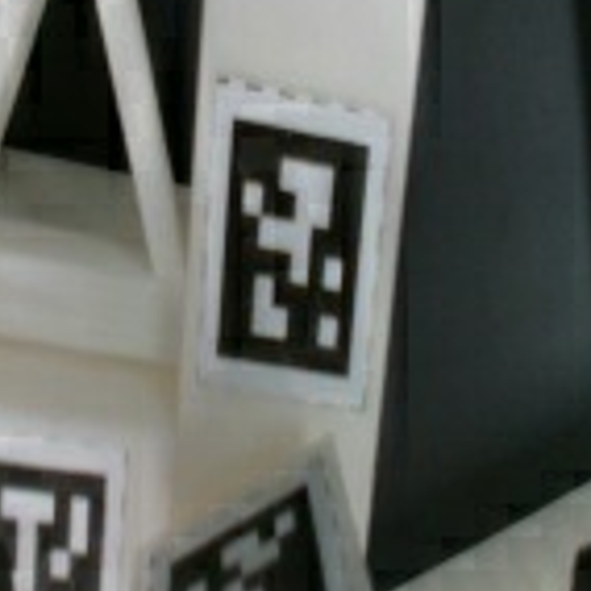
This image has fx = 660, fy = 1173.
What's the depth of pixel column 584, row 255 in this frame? Looks like 8.3 in.
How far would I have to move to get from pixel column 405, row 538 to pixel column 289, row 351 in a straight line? About 5.4 in.
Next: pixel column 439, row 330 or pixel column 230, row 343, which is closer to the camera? pixel column 230, row 343
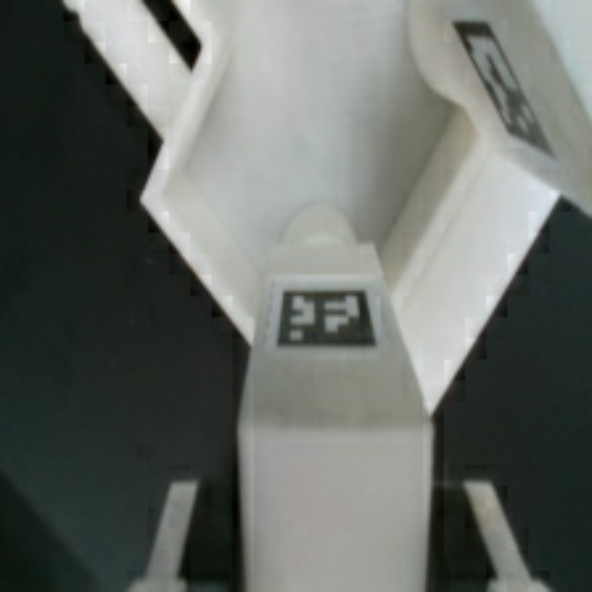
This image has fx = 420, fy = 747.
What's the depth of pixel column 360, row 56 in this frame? Looks like 5.4 in.
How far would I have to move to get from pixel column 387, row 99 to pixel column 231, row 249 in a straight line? About 2.4 in.
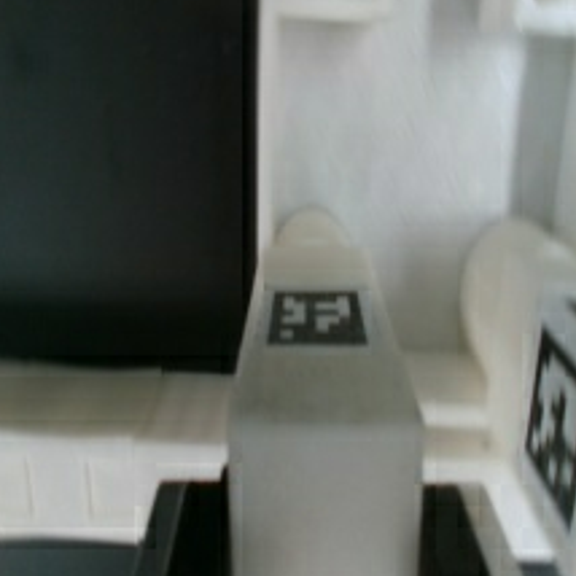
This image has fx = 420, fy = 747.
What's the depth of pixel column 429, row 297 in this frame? Looks like 6.1 in.
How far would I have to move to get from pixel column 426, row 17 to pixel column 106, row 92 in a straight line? About 4.3 in.
